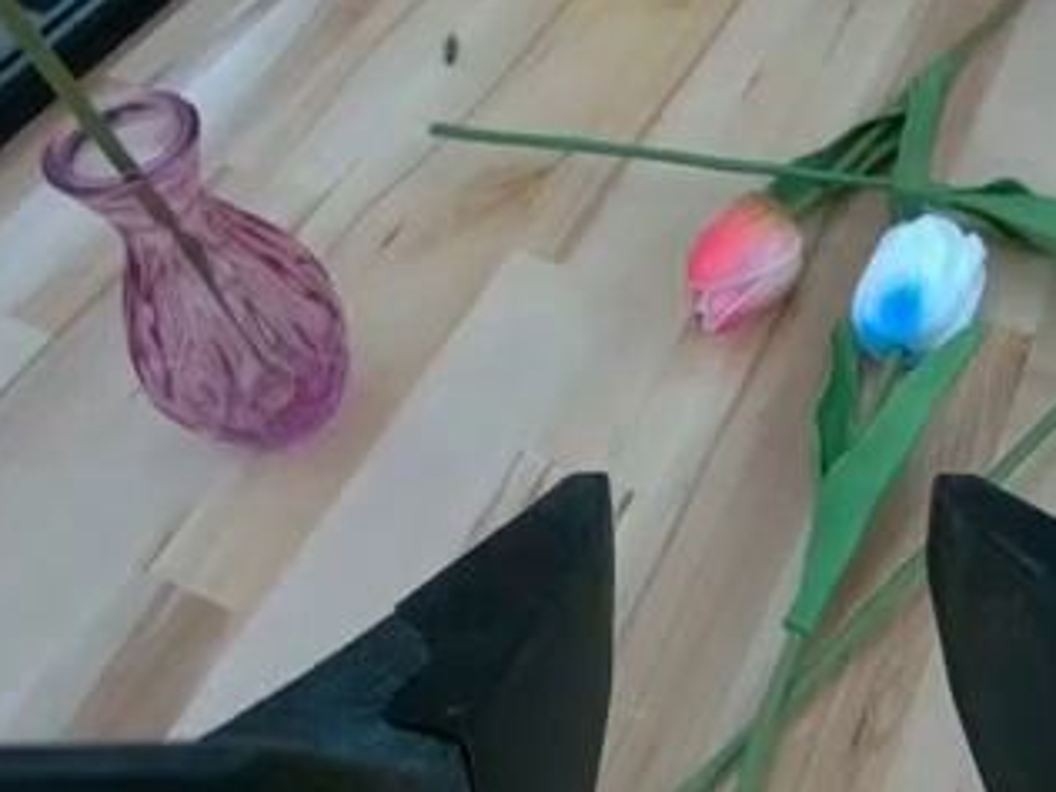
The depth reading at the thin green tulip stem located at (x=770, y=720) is 27.4 cm.
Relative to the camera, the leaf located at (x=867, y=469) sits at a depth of 29.8 cm.
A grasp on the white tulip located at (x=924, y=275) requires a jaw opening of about 3.8 cm.
